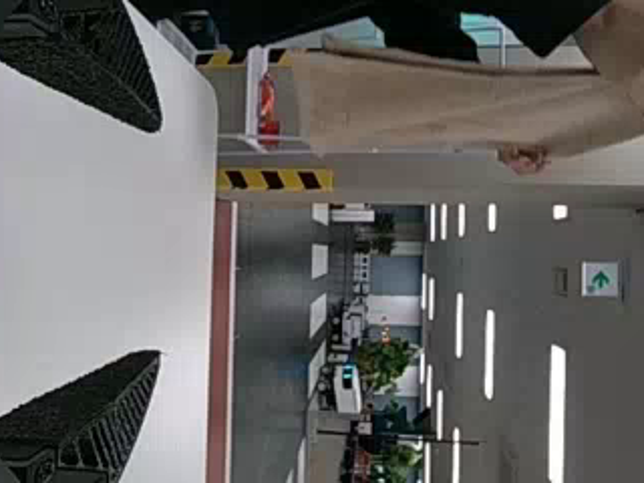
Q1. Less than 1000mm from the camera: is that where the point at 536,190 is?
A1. no

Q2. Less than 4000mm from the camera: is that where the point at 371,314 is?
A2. no

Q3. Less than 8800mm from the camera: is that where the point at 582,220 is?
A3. yes

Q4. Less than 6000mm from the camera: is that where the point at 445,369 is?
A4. no

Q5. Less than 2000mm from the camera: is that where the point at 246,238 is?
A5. no

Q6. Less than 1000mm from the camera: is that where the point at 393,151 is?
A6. no

